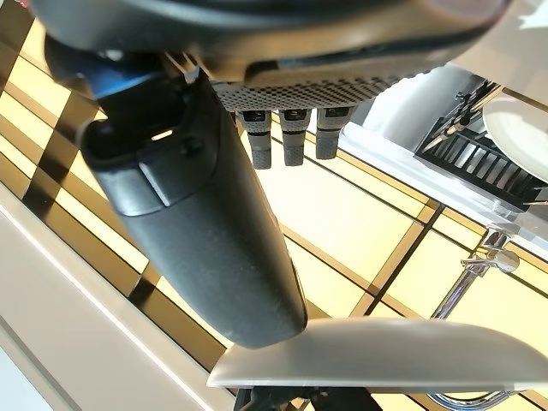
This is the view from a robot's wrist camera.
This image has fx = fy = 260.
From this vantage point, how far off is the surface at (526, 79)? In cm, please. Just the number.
16.3
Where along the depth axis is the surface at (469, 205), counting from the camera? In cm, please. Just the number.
51.5
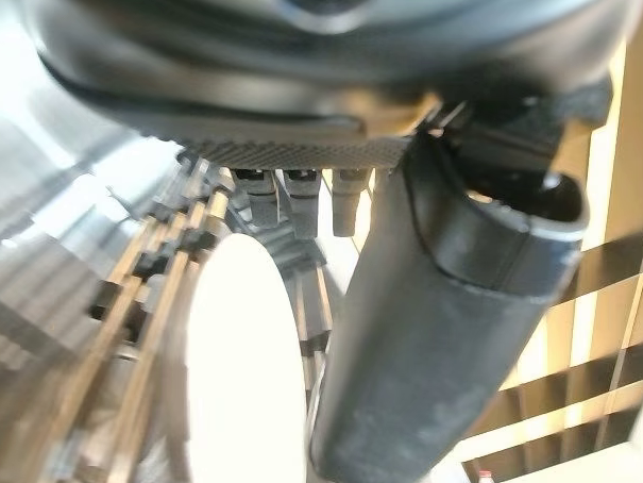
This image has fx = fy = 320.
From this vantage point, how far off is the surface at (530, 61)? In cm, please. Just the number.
4.2
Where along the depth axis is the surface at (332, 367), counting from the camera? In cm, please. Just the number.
7.6
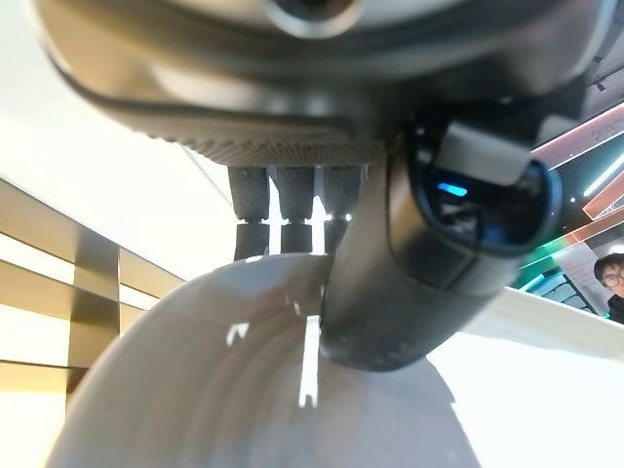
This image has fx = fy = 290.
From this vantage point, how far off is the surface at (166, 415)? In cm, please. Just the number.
6.8
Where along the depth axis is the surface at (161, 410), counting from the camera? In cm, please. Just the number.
6.8
